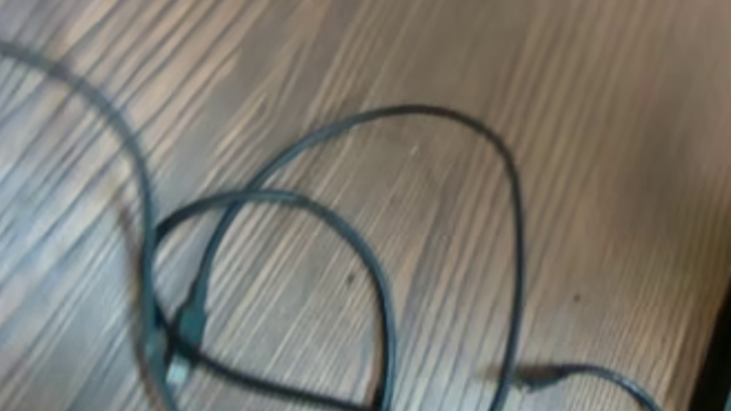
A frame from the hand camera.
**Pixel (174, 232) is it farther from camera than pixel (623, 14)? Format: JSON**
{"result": false}

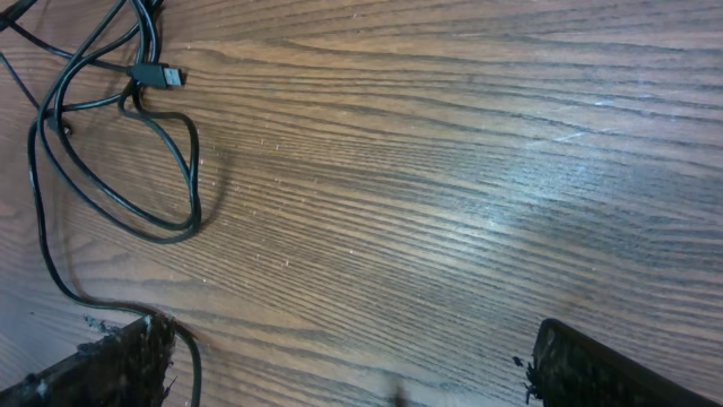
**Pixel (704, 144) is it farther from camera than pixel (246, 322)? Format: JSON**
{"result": false}

